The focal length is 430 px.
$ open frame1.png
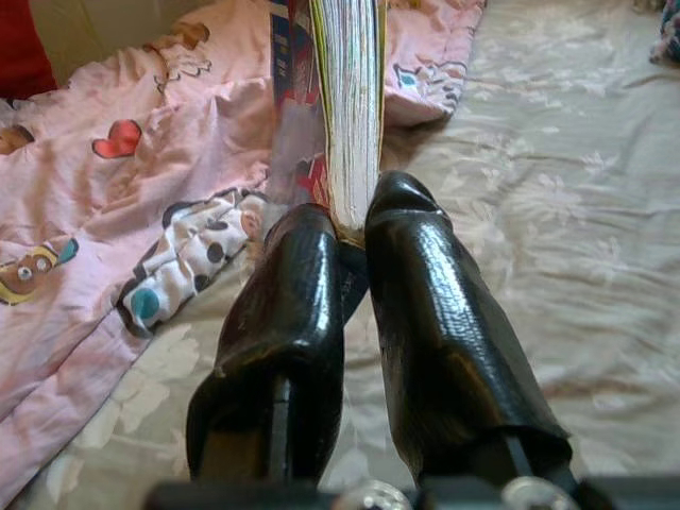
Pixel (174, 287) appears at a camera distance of 40 centimeters.
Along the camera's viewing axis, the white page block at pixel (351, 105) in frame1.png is 9 centimeters out.
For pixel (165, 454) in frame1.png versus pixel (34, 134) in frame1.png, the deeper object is pixel (34, 134) in frame1.png.
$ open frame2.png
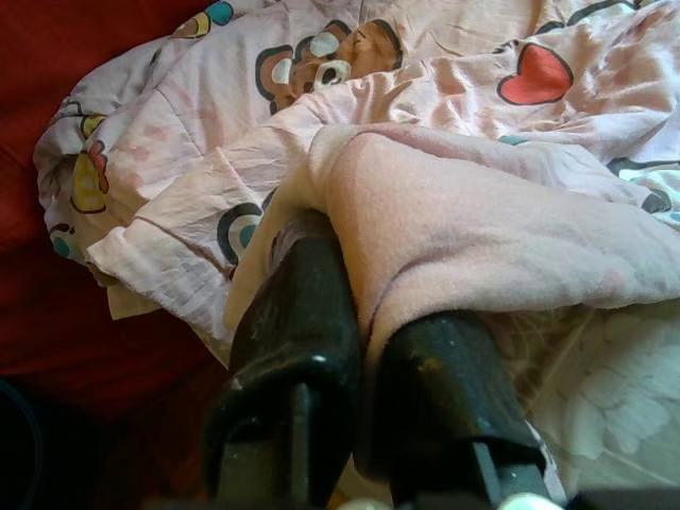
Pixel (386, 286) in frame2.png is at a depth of 6 centimeters.
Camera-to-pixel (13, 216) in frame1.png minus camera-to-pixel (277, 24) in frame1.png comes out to 30 centimeters.
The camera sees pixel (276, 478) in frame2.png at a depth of 6 centimeters.
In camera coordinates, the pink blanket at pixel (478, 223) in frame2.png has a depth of 7 centimeters.
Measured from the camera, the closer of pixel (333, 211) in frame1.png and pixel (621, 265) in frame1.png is pixel (333, 211) in frame1.png.
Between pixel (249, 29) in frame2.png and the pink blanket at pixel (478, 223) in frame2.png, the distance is 59 centimeters.
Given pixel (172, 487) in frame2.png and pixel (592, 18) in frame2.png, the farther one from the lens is pixel (172, 487) in frame2.png.
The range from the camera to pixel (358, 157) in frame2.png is 7 centimeters.
